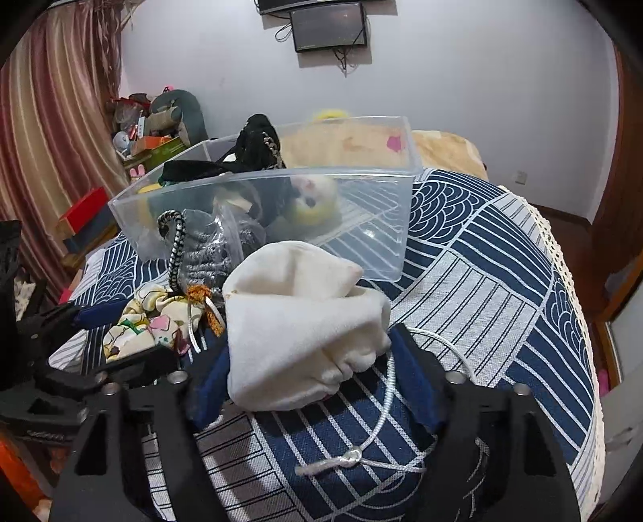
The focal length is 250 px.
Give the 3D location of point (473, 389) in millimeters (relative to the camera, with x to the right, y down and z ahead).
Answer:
(53, 40, 62)

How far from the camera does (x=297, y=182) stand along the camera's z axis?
0.369 feet

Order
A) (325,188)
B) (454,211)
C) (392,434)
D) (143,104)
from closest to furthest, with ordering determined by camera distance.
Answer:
(392,434)
(325,188)
(454,211)
(143,104)

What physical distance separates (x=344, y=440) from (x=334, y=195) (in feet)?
0.36

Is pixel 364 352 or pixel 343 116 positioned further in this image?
pixel 343 116

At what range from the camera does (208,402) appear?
6.6 cm

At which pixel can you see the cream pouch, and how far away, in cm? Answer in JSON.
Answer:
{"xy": [302, 321], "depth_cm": 8.4}

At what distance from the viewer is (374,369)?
11.0 cm

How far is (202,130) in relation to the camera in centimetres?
139.3

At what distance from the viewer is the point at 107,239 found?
2.789ft

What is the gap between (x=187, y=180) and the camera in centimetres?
13.9

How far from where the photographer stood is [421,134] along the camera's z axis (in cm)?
63.2

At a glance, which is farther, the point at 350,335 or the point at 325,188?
the point at 325,188

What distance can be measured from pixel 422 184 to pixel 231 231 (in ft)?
0.60

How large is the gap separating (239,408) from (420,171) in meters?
0.14

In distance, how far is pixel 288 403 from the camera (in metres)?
0.09

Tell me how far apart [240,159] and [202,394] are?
131 mm

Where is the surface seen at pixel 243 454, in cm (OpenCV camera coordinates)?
(-3.1, 8.3, 8.3)
